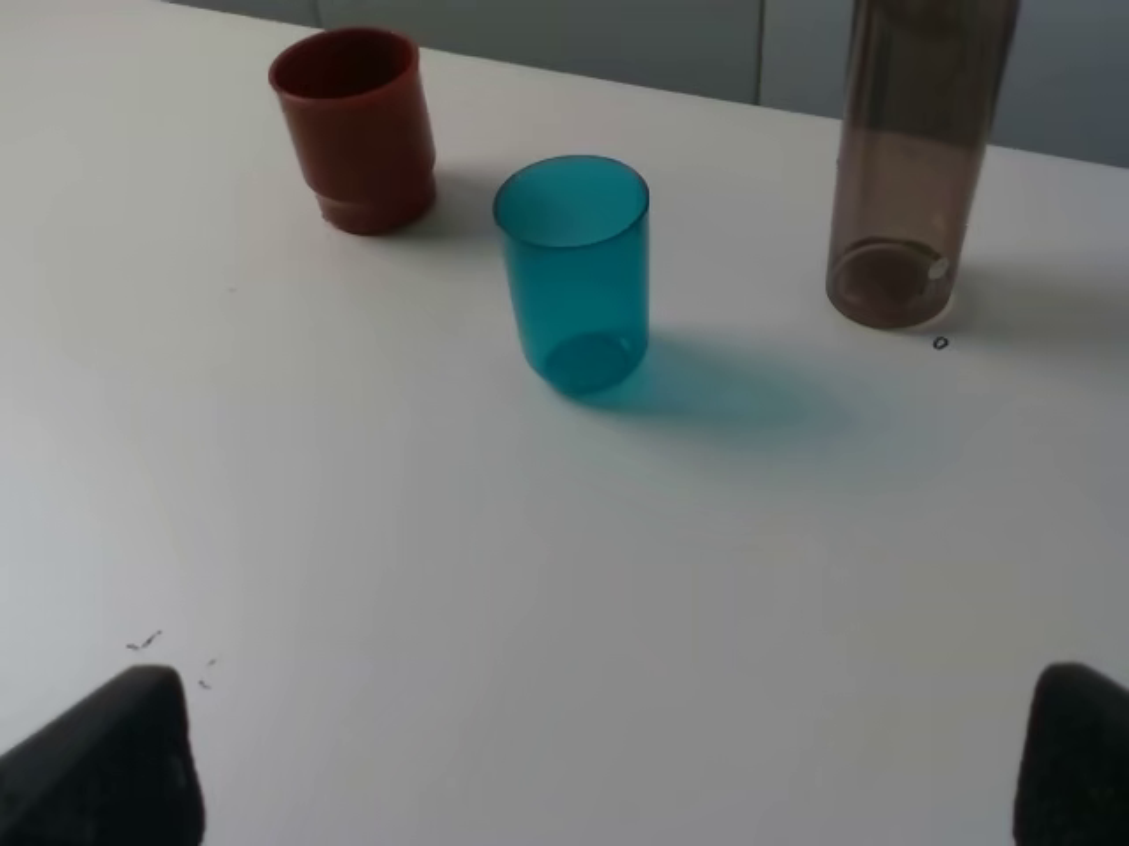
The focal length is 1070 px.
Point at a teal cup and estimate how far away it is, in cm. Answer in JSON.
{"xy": [574, 268], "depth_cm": 38.0}
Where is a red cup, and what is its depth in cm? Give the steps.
Position in the image: (358, 126)
Opposite edges: (293, 142), (429, 121)
Span in pixels = √((429 − 293)² + (142 − 121)²) = 138 px
Actual span ≈ 6.4 cm
Distance from the camera = focal length × actual span / span in pixels = 1070 × 6.4 / 138 = 49.6 cm
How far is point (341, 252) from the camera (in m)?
0.51
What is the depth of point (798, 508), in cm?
38.8
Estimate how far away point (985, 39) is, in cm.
34.3
